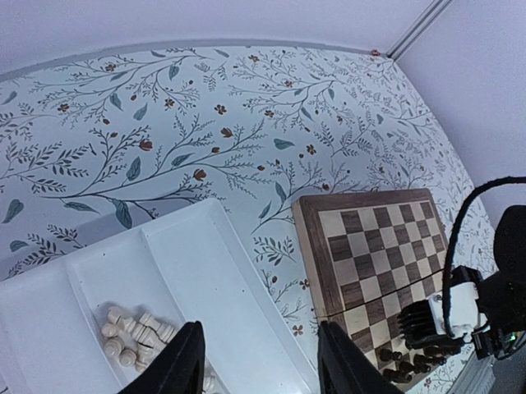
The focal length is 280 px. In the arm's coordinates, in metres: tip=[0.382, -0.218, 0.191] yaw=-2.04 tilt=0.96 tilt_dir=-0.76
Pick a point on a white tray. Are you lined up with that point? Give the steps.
White tray: at (182, 267)
Spot straight below the gripper: (190, 325)
Offset right in the image ≈ -0.012 m
Offset up in the image ≈ 0.058 m
Image right, in the arm's axes = (cos(yaw), sin(yaw)) = (cos(-2.04), sin(-2.04)) = (-0.452, -0.892)
Image up, in the arm's axes = (-sin(yaw), cos(yaw)) = (0.892, -0.452)
Move = offset right * image right + offset up * image up = -0.012 * (-0.452, -0.892) + 0.058 * (0.892, -0.452) = (0.057, -0.016) m
New position = tip + move = (0.382, -0.218) + (0.057, -0.016) = (0.439, -0.234) m
Distance to move = sqrt(0.057^2 + (-0.016)^2) = 0.059 m
Lined up (within 0.02 m)? 0.059 >= 0.02, so no
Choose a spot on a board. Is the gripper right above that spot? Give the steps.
Board: at (373, 246)
Spot straight below the gripper: (190, 325)
Offset right in the image ≈ 0.221 m
Offset up in the image ≈ 0.095 m
Image right, in the arm's axes = (cos(yaw), sin(yaw)) = (cos(-2.04), sin(-2.04)) = (-0.452, -0.892)
Image up, in the arm's axes = (-sin(yaw), cos(yaw)) = (0.892, -0.452)
Move = offset right * image right + offset up * image up = 0.221 * (-0.452, -0.892) + 0.095 * (0.892, -0.452) = (-0.015, -0.240) m
New position = tip + move = (0.382, -0.218) + (-0.015, -0.240) = (0.367, -0.458) m
Distance to move = sqrt((-0.015)^2 + (-0.240)^2) = 0.240 m
Lined up (within 0.02 m)? 0.240 >= 0.02, so no
